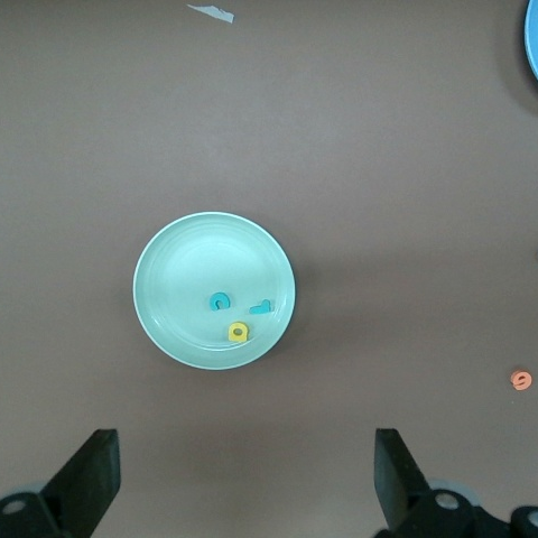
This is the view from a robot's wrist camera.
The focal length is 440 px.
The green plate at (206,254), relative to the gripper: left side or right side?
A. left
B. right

A

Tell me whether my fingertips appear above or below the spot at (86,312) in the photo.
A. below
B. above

A

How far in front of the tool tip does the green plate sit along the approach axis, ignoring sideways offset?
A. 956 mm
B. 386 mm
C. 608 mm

B

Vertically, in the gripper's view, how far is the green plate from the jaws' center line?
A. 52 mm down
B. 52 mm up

B

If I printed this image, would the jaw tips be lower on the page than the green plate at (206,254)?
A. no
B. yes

B

